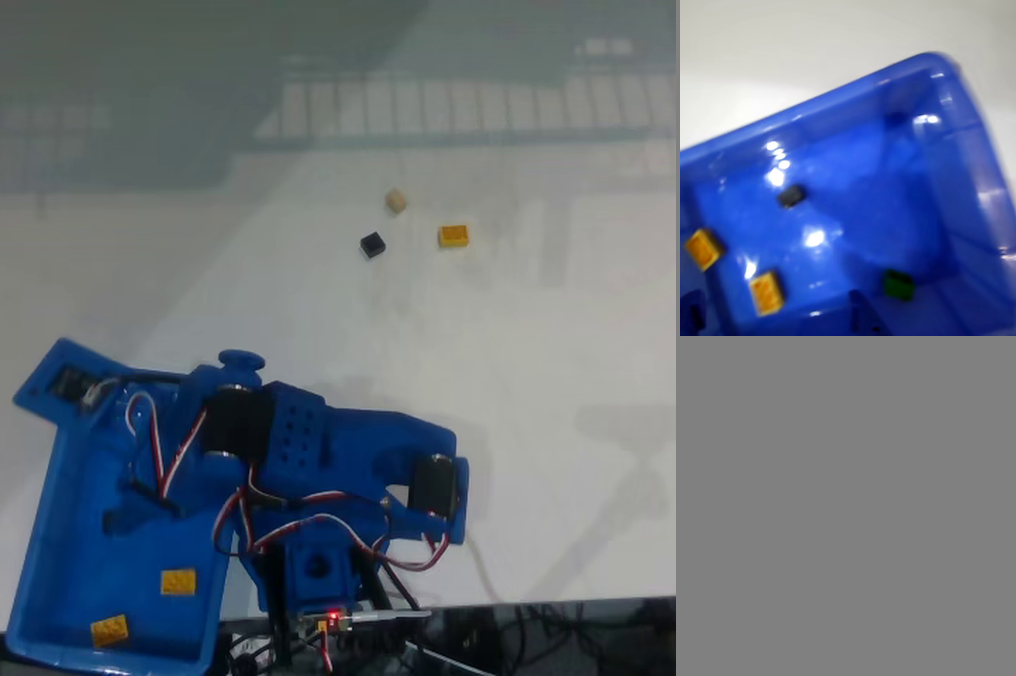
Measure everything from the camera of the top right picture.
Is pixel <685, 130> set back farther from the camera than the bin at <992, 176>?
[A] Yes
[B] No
[A] Yes
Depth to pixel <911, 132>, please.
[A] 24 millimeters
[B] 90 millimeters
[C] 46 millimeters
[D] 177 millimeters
[D] 177 millimeters
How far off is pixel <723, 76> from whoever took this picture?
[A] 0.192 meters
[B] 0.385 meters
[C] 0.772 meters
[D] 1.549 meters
[A] 0.192 meters
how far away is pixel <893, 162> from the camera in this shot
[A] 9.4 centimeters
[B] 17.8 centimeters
[B] 17.8 centimeters
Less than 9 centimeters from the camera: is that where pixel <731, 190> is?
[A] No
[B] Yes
[A] No
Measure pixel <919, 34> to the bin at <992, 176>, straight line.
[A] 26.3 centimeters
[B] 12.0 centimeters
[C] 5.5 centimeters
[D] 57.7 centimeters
[B] 12.0 centimeters
